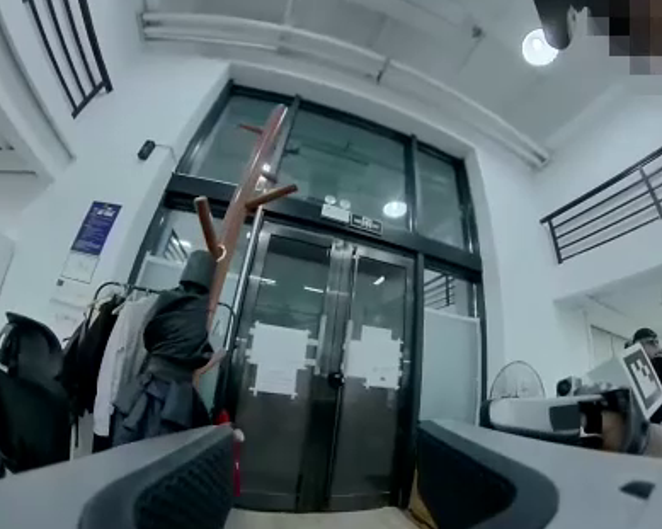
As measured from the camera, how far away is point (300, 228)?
7.689ft

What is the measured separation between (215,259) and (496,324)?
288.1cm

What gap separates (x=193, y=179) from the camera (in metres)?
2.178

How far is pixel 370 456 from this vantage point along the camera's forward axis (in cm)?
175.1

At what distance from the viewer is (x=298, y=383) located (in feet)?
5.999

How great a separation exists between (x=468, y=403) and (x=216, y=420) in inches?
93.26

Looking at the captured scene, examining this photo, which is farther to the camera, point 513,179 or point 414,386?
point 513,179

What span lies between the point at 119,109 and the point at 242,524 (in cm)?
378.9

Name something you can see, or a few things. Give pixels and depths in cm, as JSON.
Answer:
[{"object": "stand", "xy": [232, 225], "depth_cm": 39.5}]

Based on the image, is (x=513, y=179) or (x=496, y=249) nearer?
(x=496, y=249)

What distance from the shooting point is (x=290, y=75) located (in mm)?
2826

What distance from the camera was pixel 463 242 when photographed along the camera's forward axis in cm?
313.7

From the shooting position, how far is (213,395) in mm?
1315

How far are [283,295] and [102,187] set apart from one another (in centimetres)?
177.1

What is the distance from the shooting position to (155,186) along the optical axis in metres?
1.910

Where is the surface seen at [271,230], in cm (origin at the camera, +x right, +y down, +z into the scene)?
(-52.3, -30.8, 224.9)

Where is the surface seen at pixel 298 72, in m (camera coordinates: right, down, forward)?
(-0.382, -2.413, 2.879)
